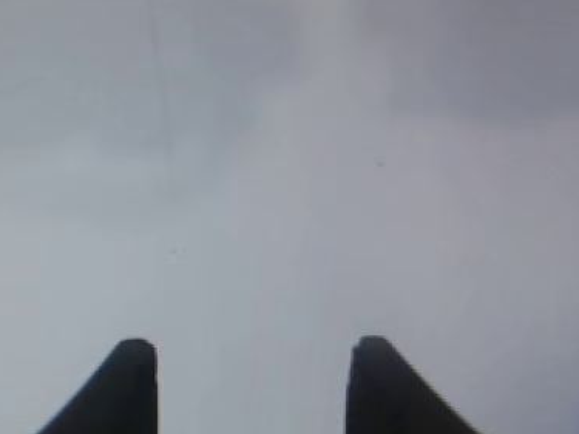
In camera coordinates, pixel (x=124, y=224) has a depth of 8.8 in.
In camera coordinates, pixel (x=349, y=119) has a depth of 8.6 in.
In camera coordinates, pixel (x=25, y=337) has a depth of 9.1 in.
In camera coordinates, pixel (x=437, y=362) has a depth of 9.4 in.
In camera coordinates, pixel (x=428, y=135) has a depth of 8.7 in.
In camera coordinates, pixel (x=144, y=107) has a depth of 8.4 in.
